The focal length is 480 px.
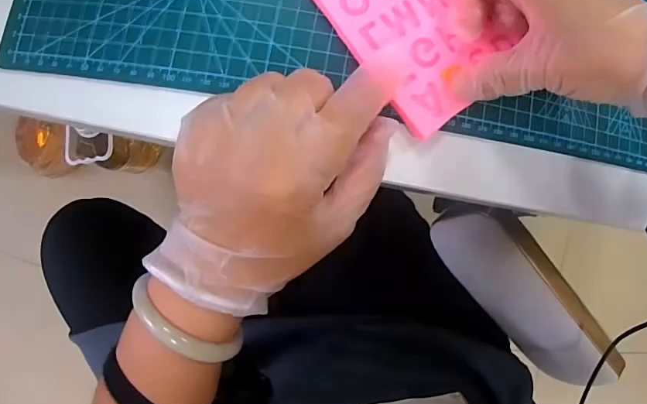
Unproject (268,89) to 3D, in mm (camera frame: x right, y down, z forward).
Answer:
(-24, -46, 196)

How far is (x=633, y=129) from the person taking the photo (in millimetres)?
262

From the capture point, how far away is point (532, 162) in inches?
10.02

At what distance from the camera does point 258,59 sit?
234 mm

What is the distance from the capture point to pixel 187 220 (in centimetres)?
22.1

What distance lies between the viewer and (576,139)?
25.5 centimetres

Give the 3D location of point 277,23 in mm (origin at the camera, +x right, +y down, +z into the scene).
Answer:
(-27, -90, 235)

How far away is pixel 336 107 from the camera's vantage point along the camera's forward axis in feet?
0.65

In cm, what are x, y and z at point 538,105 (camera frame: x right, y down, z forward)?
(12.3, -5.7, 25.2)

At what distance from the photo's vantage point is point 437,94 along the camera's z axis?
23.4cm

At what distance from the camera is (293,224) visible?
0.632 ft

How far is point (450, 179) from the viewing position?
245 millimetres
